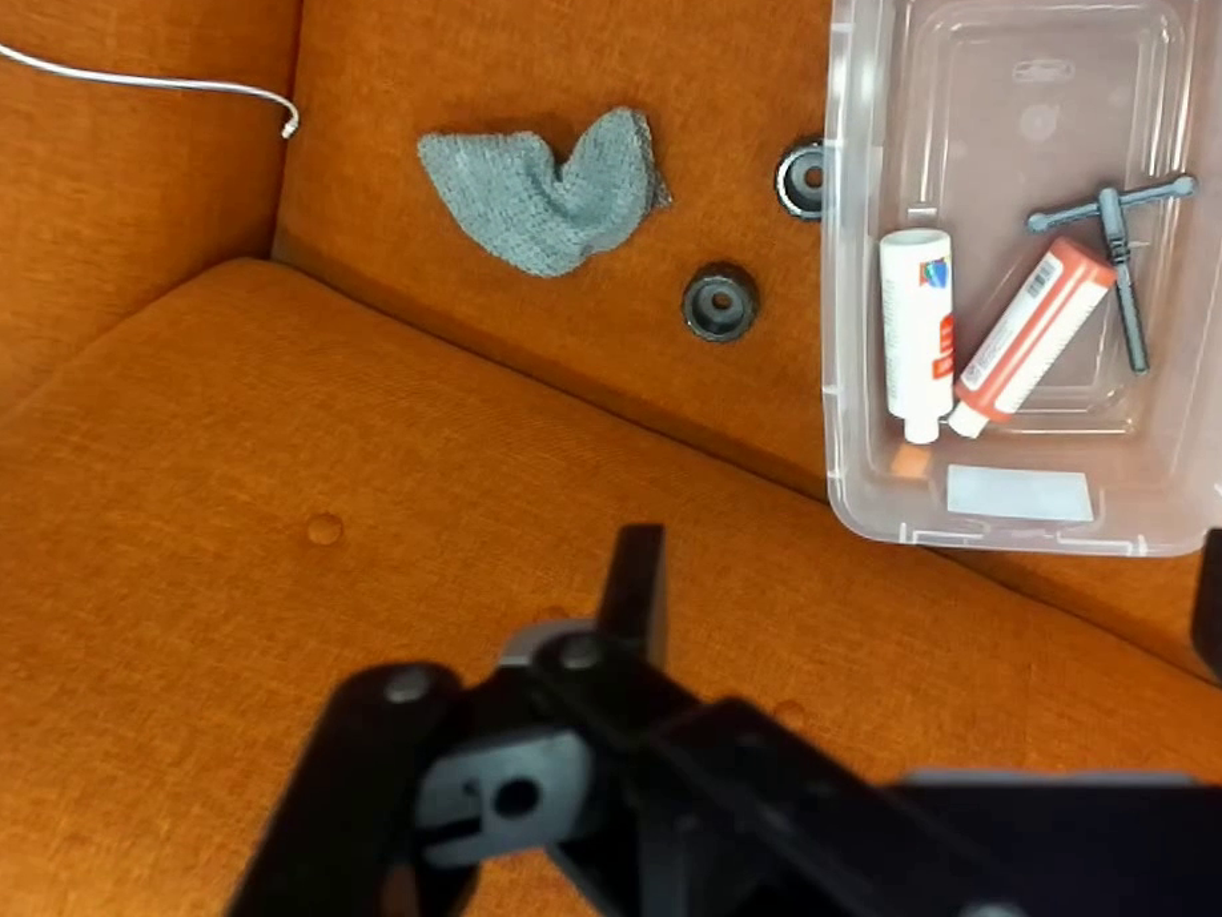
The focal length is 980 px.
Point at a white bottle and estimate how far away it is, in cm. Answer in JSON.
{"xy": [917, 326], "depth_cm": 73.9}
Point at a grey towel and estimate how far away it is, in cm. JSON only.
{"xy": [543, 197], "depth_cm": 72.1}
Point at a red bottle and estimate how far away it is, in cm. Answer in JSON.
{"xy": [1036, 338], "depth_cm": 72.5}
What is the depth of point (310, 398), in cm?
74.7
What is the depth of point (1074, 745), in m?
0.784
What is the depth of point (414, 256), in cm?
83.1
